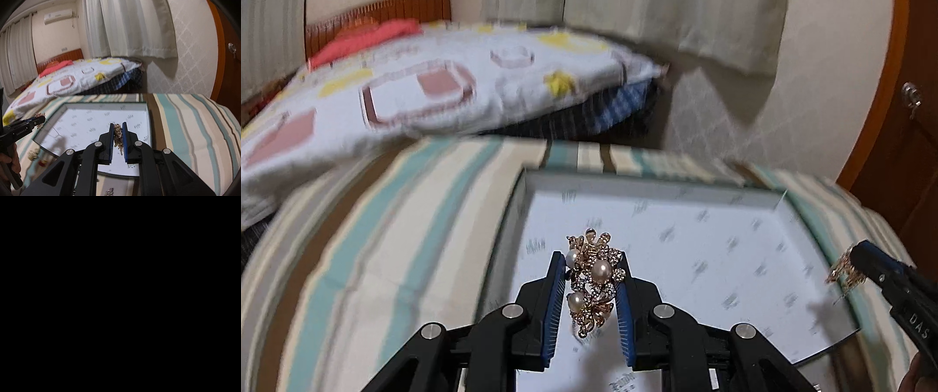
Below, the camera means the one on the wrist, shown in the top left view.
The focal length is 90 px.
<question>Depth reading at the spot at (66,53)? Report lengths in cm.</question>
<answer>204.9 cm</answer>
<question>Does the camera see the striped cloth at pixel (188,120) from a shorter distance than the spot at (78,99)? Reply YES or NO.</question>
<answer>YES</answer>
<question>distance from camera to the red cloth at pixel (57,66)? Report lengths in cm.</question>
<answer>169.4 cm</answer>
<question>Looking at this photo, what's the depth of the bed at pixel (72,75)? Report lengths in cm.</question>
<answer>73.7 cm</answer>
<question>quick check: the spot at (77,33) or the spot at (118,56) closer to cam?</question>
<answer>the spot at (118,56)</answer>
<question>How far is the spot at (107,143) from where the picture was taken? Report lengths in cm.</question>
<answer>7.8 cm</answer>
